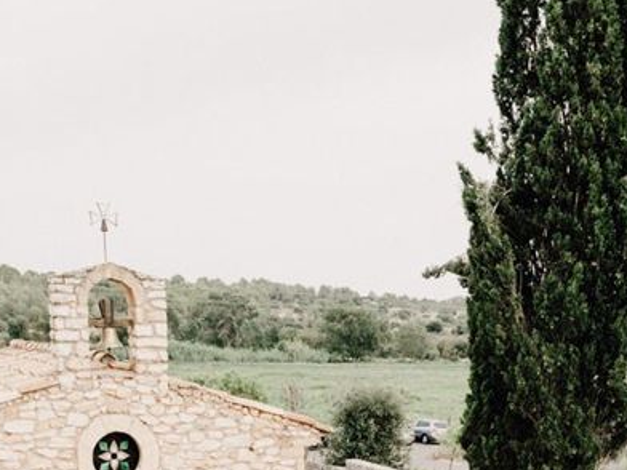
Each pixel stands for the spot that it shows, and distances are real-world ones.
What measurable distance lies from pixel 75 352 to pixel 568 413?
250 inches

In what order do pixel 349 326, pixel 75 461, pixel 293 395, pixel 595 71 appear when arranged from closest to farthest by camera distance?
pixel 75 461
pixel 595 71
pixel 293 395
pixel 349 326

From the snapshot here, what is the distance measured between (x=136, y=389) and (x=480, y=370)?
16.6ft

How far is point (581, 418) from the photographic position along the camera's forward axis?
10049mm

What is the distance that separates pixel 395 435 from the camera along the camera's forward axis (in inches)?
998

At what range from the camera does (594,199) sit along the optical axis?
32.8ft

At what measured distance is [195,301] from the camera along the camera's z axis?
5593 centimetres

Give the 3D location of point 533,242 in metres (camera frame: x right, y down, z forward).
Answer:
(3.11, 0.11, 10.82)

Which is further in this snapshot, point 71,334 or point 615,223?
point 615,223

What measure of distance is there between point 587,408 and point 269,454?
444cm

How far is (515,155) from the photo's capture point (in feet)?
35.1

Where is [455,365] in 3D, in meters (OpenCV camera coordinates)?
(10.80, 9.98, 57.87)

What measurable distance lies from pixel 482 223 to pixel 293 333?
4552 cm

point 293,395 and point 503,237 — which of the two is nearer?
point 503,237

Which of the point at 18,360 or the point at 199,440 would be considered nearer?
the point at 199,440

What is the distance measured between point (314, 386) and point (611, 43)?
29021 mm

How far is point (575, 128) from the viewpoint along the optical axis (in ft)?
33.2

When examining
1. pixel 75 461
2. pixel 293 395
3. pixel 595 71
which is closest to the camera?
pixel 75 461

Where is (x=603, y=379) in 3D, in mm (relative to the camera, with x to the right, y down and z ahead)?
(3954, 1977, 10335)

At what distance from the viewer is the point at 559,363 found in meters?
10.0

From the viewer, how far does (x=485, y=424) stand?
10838 millimetres

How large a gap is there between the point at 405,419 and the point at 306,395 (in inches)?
387

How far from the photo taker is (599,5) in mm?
10014
